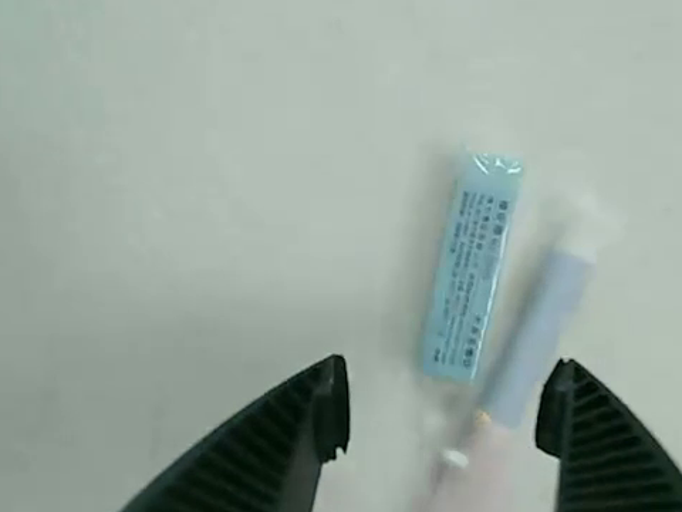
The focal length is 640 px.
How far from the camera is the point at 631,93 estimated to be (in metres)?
0.18

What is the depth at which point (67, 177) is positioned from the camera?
0.19m

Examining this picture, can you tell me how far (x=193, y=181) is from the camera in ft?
0.62

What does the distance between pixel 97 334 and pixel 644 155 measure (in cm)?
16.6

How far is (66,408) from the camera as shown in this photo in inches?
7.52

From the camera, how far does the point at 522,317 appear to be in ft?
0.61

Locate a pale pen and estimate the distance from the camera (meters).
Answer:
(550, 297), 0.181 meters

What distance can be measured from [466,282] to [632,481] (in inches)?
3.64

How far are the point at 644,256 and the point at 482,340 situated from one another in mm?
55

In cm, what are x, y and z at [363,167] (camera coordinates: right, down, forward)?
(0.7, -2.6, 18.9)

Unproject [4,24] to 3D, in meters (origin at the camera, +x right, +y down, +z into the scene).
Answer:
(-0.093, -0.064, 0.189)

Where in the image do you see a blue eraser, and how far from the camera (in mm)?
[471, 282], 179 mm

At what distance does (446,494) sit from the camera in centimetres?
18.6

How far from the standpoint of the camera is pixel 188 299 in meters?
0.19

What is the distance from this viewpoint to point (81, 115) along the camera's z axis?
0.615 ft

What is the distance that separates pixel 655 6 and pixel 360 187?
9.9cm
